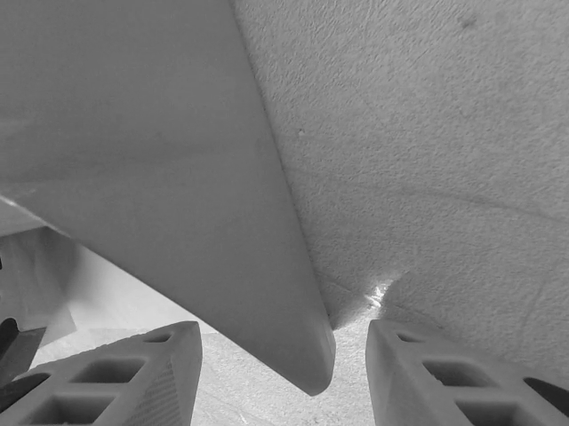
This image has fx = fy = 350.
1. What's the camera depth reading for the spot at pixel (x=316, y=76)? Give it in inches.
3.3 inches
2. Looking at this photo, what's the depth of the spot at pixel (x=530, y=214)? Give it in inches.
2.8 inches
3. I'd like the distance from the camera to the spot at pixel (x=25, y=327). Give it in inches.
4.8 inches
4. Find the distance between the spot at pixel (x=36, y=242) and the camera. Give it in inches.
6.0 inches
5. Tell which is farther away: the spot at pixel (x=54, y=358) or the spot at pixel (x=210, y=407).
the spot at pixel (x=54, y=358)
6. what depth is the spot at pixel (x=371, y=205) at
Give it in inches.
3.4 inches
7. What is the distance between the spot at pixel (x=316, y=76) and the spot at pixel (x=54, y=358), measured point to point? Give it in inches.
9.3 inches
